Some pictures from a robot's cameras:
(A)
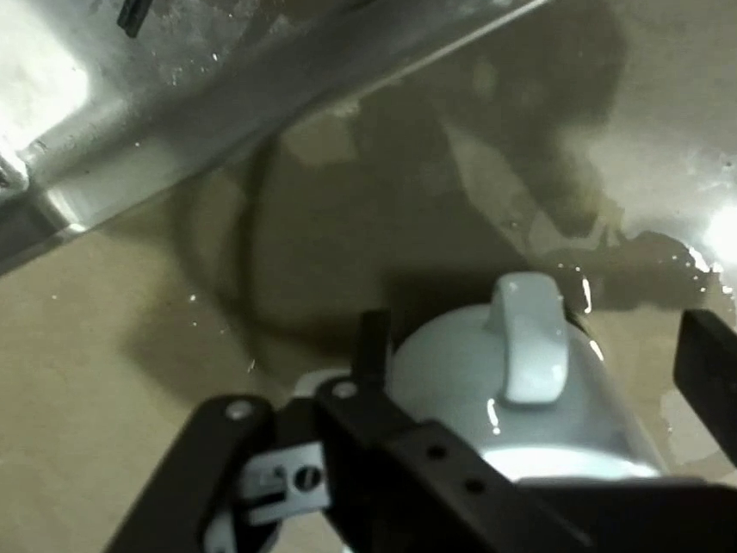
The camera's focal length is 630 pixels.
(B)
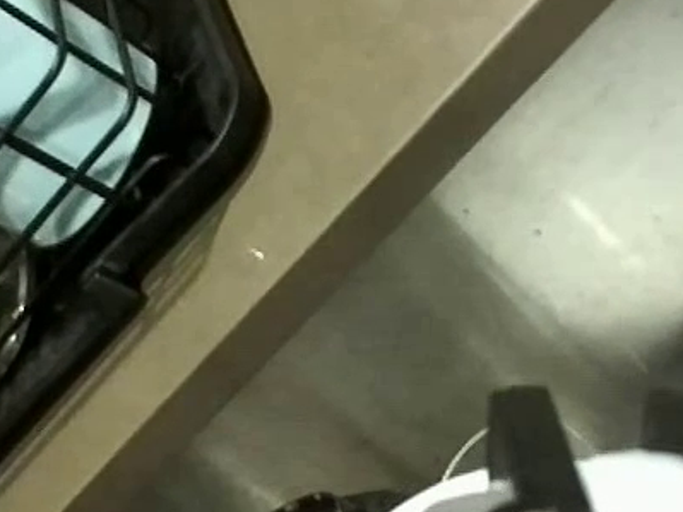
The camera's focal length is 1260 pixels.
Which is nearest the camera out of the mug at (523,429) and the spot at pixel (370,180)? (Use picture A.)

The mug at (523,429)

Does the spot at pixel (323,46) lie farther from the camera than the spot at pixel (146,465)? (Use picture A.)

Yes

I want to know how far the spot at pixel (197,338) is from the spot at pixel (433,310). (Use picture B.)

7.9 cm

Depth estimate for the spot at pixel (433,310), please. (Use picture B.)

42.1 cm

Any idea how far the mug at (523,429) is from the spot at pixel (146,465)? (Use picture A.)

16.6 cm

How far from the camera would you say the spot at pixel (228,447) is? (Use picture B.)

42.8 cm

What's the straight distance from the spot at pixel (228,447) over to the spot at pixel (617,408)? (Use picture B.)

15.1 cm

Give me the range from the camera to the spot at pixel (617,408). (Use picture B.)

47.3 cm

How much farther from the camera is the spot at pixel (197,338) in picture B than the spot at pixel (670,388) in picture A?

19.9 cm

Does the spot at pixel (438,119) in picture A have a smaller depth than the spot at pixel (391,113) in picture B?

Yes

